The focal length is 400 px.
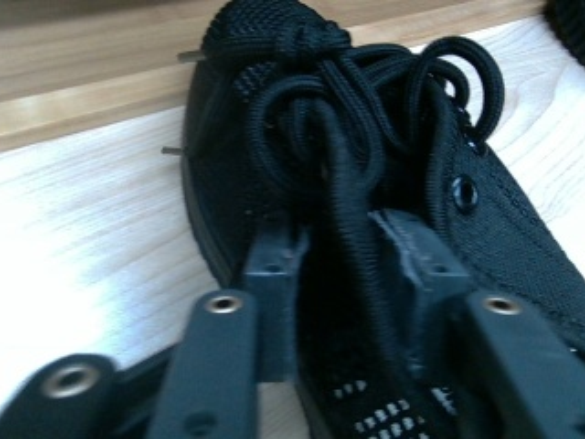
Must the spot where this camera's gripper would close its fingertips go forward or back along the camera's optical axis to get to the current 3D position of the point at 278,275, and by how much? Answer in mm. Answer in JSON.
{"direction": "back", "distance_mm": 36}

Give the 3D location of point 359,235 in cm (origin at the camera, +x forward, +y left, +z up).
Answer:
(9.3, -1.6, -0.4)

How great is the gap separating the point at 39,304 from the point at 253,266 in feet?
0.392

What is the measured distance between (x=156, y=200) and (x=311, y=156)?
10.3cm

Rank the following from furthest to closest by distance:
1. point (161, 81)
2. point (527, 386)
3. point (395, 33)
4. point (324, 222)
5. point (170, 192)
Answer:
1. point (395, 33)
2. point (161, 81)
3. point (170, 192)
4. point (324, 222)
5. point (527, 386)

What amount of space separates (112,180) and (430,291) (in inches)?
6.30

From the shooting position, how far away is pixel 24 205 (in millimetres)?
175

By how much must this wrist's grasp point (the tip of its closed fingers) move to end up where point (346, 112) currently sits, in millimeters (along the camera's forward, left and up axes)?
(0, -4, 38)

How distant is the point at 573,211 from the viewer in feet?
0.702

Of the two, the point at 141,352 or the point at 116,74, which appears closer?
the point at 141,352

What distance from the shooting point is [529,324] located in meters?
0.064

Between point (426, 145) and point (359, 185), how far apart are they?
1.77 inches

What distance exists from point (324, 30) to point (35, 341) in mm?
151

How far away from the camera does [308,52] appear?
0.119 meters

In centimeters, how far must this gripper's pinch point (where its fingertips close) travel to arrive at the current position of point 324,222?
1.3

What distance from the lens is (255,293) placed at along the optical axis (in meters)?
0.077

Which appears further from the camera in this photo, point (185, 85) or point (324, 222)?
point (185, 85)

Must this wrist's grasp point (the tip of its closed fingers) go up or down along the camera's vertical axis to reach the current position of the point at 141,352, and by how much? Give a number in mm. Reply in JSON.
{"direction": "down", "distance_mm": 43}

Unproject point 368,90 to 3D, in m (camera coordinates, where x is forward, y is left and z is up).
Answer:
(0.117, -0.023, 0.038)

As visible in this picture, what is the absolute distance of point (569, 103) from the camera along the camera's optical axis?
26.0 centimetres

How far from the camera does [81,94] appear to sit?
19.7 centimetres

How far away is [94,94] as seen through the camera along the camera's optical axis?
198 millimetres

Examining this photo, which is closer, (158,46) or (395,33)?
(158,46)

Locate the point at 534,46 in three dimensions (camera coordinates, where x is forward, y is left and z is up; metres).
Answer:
(0.288, -0.179, 0.128)

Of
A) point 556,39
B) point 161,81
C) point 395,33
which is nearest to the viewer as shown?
point 161,81

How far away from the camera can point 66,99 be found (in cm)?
19.4
